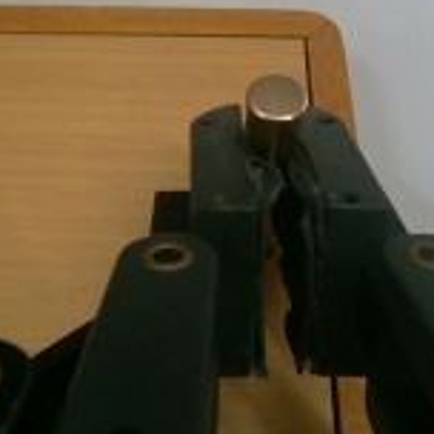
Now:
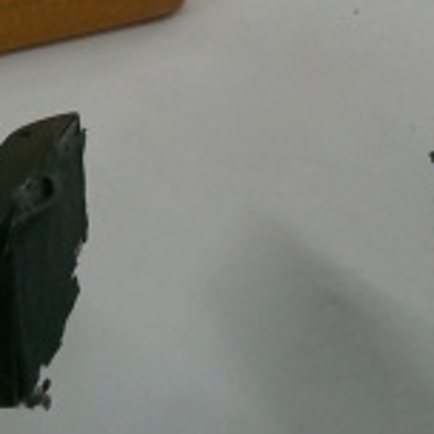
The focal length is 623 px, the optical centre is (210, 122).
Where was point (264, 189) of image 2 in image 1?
out of view
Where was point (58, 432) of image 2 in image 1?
out of view
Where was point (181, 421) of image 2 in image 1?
out of view
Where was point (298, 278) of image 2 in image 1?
out of view
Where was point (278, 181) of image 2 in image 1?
out of view
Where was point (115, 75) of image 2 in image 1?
out of view
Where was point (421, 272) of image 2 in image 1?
out of view
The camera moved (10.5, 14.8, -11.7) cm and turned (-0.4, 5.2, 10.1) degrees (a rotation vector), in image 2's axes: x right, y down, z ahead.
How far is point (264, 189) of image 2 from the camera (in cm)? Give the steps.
In image 1: out of view, so can't triangulate
Depth by eye ≈ 14.9 cm
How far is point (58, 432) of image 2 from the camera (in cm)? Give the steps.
In image 1: out of view, so can't triangulate
Depth by eye ≈ 12.0 cm
